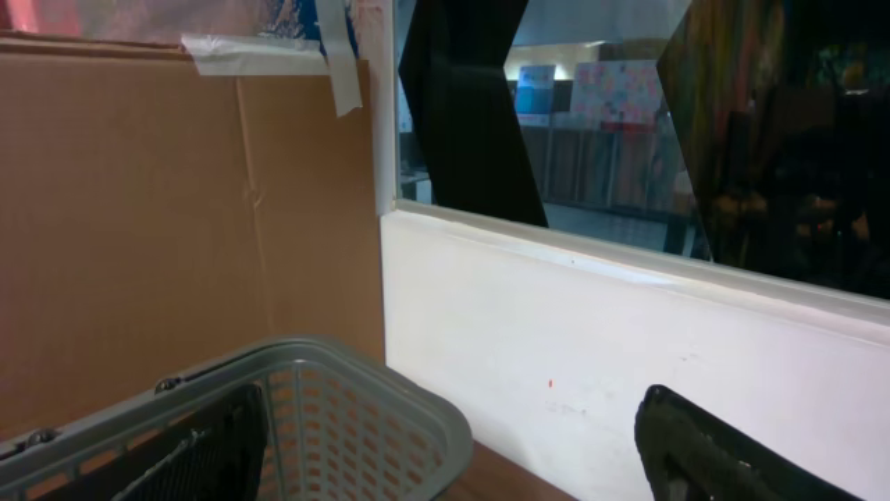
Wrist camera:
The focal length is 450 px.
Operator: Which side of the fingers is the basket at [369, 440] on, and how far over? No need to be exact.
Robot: Left by 9 cm
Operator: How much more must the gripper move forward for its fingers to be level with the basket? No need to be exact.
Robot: 28 cm
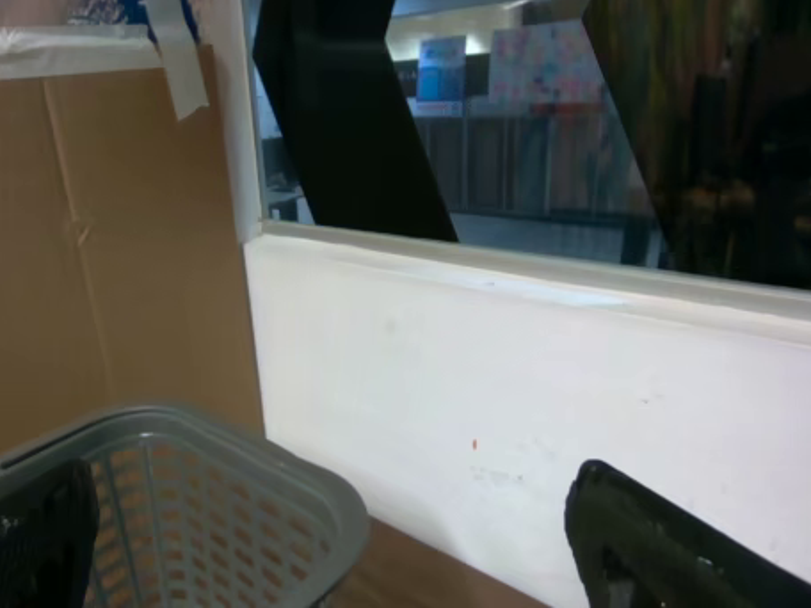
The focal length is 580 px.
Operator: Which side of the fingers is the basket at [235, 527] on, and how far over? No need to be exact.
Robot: Left by 8 cm
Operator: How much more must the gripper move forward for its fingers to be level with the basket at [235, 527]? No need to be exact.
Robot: 28 cm
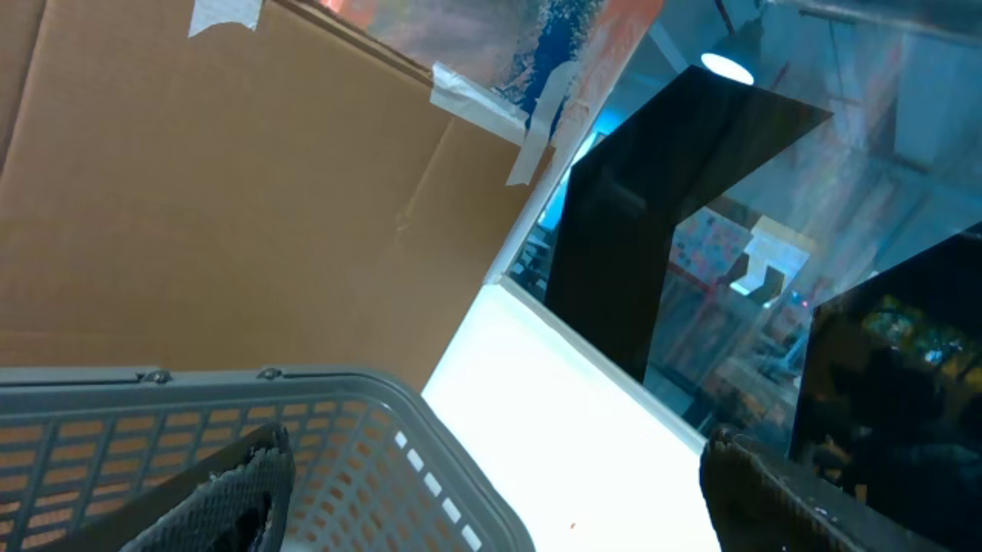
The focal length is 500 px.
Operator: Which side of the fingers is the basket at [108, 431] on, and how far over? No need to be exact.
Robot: Left by 31 cm
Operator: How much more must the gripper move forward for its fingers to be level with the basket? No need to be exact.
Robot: 23 cm
